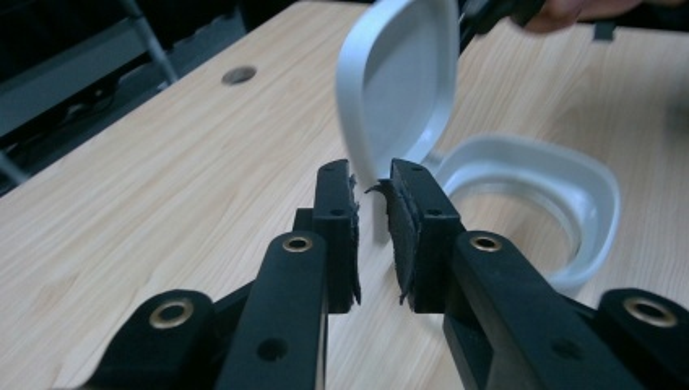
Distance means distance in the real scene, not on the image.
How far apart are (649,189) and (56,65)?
1866 millimetres

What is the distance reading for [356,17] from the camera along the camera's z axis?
56.5 centimetres

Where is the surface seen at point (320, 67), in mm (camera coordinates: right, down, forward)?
(-32, -171, 470)

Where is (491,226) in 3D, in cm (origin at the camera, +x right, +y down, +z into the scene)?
(11.2, 2.4, 26.9)

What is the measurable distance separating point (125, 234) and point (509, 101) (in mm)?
396

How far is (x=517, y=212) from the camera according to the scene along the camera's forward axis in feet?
0.901

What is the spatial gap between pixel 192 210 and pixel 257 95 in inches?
7.40

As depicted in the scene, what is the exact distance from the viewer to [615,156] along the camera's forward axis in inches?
11.69

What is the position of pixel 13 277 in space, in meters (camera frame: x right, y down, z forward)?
(-0.285, 0.070, 0.302)

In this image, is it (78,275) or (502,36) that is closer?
(78,275)

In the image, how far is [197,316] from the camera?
0.058 m

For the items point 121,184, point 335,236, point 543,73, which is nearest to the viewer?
point 335,236

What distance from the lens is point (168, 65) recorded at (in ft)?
5.392

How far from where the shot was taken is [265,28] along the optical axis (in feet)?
1.915

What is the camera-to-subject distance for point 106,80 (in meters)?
1.792

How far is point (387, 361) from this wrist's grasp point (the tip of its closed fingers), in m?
0.145

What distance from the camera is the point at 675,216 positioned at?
25.3 cm

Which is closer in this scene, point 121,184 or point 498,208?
point 498,208

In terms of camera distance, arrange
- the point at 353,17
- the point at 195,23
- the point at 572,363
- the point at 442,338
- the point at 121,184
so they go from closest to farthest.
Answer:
1. the point at 572,363
2. the point at 442,338
3. the point at 121,184
4. the point at 353,17
5. the point at 195,23

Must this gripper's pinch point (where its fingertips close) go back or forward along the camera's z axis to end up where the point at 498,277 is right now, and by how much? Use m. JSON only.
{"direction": "back", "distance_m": 0.046}

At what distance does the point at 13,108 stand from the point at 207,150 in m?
1.509

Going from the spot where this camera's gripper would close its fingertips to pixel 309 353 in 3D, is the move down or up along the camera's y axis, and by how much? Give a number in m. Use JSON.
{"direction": "down", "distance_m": 0.021}

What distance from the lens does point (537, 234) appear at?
25.9 centimetres

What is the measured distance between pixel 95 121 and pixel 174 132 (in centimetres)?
182.0

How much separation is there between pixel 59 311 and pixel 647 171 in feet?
1.572

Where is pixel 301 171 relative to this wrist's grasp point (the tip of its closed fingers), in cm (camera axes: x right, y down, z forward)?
(-5.1, -2.5, 22.8)

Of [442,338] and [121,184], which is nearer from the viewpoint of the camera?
[442,338]
